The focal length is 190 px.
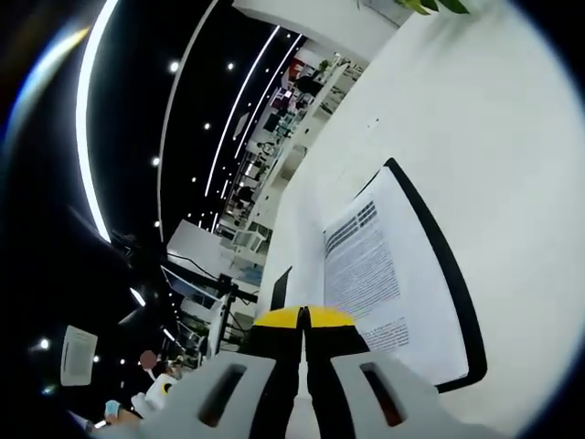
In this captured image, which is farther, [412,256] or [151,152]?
[151,152]

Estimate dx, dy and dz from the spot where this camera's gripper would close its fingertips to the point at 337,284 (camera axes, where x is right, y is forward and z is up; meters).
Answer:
(0.053, 0.153, -0.030)

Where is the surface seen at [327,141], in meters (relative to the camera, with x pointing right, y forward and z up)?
(0.115, 0.755, 0.349)

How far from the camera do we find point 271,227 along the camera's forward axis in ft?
10.151

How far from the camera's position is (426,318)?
0.126 metres

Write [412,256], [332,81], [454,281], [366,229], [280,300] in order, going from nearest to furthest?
1. [454,281]
2. [412,256]
3. [366,229]
4. [280,300]
5. [332,81]

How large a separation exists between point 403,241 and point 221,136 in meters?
5.345

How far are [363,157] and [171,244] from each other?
5111mm

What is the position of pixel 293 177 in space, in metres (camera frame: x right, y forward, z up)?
(-0.037, 1.102, 0.270)

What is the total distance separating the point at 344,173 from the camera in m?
0.460

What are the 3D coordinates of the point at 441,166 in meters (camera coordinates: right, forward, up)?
(0.173, 0.182, 0.070)

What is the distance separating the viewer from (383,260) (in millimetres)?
213

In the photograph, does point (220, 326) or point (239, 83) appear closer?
point (220, 326)

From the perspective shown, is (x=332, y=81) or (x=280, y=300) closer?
(x=280, y=300)

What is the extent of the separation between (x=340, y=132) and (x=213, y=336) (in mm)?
906

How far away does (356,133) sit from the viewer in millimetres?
491

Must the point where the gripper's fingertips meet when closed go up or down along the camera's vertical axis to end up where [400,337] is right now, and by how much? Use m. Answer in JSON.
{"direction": "down", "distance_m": 0.044}

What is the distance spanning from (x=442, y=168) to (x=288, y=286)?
0.426 meters

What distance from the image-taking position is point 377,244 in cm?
23.4

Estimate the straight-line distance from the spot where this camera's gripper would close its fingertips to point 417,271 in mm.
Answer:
117

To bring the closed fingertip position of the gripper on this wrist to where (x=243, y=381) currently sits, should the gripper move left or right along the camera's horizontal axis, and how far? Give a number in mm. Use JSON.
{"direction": "left", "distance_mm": 21}

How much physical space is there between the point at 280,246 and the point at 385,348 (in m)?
0.608

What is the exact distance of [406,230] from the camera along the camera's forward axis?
0.652ft

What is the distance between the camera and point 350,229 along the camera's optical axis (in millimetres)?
313

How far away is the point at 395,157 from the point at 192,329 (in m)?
1.640

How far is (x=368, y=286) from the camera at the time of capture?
21.6 centimetres

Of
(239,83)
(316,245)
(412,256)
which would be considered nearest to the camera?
(412,256)
